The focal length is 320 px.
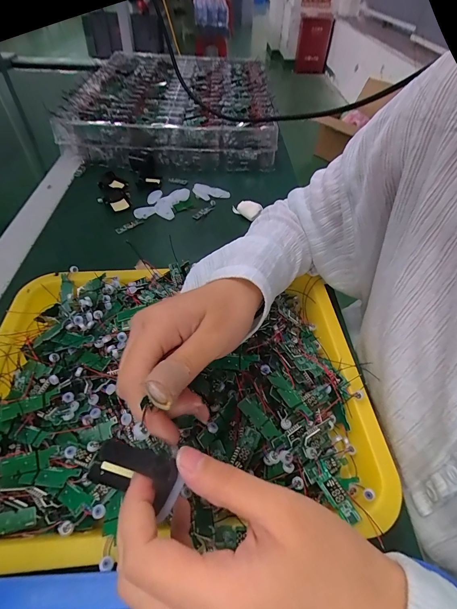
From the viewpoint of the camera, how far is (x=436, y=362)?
21.7 cm

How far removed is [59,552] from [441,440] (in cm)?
25.9

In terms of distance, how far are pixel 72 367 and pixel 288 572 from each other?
22.8 cm

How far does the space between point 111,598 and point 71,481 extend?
77mm

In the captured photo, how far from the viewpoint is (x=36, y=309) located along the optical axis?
33.1 centimetres

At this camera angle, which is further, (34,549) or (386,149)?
(386,149)

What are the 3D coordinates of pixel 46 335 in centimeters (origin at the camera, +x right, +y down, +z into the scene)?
(-16.8, 2.9, 29.2)

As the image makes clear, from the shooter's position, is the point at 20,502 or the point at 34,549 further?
the point at 20,502

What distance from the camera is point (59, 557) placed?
19.3 cm

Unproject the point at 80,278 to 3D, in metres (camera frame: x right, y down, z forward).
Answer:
(-0.164, -0.029, 0.351)

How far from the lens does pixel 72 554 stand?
0.638 ft

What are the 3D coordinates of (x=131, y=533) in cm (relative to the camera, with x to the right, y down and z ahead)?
(-3.8, 9.1, 12.5)

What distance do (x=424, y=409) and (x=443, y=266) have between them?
0.106 metres

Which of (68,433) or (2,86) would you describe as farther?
(2,86)

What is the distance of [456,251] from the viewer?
0.653ft

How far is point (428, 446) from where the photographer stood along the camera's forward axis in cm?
23.1

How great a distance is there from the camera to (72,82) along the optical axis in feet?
1.996

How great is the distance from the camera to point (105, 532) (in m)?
0.200

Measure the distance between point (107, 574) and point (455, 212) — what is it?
0.994 ft

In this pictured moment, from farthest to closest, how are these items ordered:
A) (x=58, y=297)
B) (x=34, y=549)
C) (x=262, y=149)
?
(x=262, y=149)
(x=58, y=297)
(x=34, y=549)

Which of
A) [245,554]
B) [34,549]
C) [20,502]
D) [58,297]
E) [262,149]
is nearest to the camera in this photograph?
[245,554]

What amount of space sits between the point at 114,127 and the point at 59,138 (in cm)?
10.4

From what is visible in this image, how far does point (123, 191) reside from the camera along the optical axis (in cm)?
52.8
